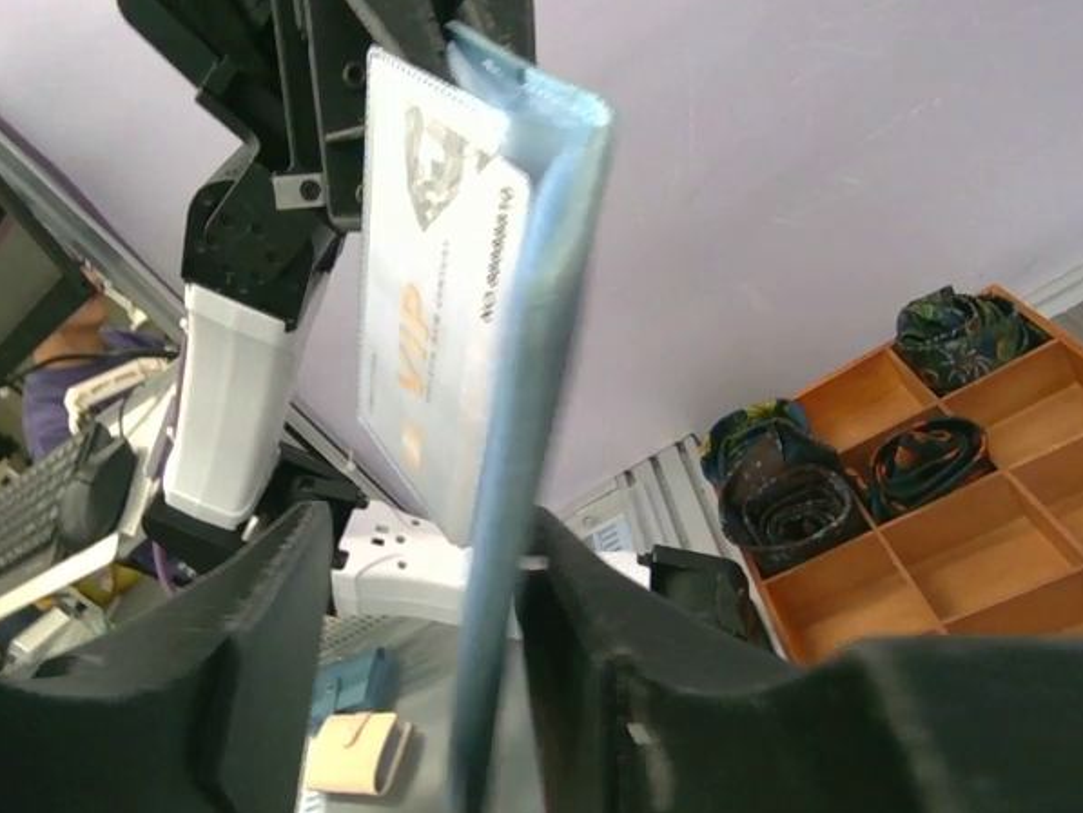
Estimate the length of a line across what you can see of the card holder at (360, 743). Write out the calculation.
Real size ≈ 7.6 cm
Edge pixels: (355, 793), (360, 713)
Size in the image = sqrt((360 - 355)^2 + (793 - 713)^2) = 80 px
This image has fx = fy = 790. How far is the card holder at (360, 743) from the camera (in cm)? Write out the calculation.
Depth = focal length * real size / size in the image = 790 * 7.6 / 80 = 75.0 cm
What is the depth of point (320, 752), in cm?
78.2
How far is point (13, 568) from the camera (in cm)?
67.2
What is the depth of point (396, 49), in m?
0.168
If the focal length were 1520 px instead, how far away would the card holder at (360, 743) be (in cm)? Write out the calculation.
Depth = focal length * real size / size in the image = 1520 * 7.6 / 80 = 144.4 cm
